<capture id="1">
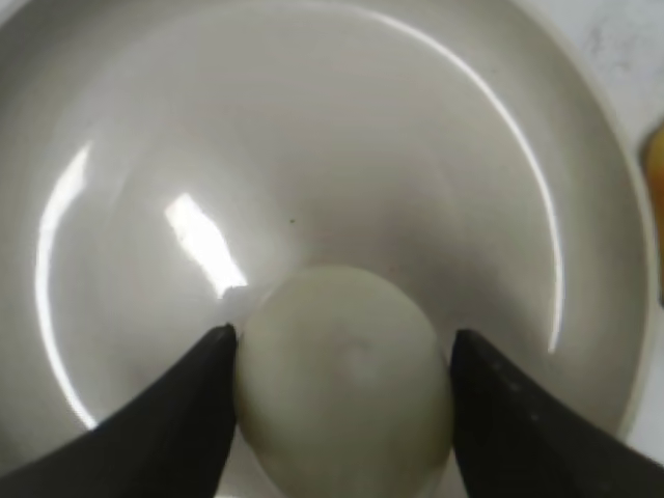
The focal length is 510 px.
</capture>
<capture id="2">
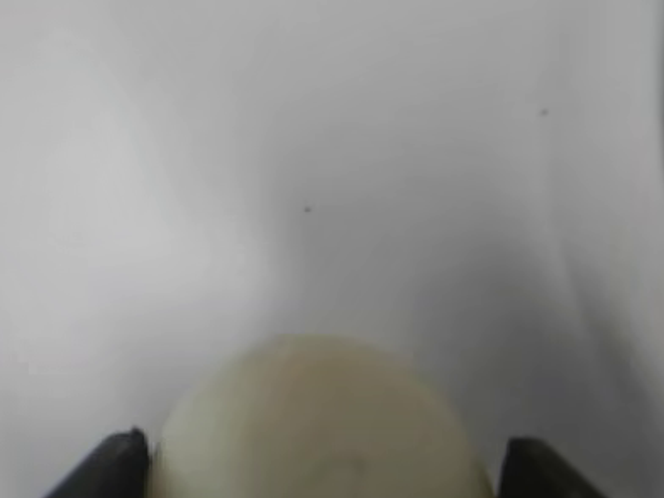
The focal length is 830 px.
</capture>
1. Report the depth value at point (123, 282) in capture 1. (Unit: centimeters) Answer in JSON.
{"value_cm": 16.5}
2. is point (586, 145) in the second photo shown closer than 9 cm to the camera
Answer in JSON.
{"value": false}
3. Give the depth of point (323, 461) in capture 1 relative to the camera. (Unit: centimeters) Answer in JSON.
{"value_cm": 9.3}
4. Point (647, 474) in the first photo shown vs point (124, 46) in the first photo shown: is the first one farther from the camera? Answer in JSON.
{"value": false}
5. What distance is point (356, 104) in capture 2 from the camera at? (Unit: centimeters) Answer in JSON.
{"value_cm": 16.6}
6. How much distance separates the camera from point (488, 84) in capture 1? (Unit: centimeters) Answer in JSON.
{"value_cm": 18.0}
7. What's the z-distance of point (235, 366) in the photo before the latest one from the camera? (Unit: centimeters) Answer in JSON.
{"value_cm": 11.0}
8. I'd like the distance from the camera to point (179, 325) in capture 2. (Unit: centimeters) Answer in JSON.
{"value_cm": 16.6}
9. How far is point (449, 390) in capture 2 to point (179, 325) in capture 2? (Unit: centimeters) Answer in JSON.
{"value_cm": 5.8}
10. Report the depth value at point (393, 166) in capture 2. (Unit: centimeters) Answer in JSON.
{"value_cm": 16.8}
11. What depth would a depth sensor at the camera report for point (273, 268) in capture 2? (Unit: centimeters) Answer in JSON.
{"value_cm": 16.7}
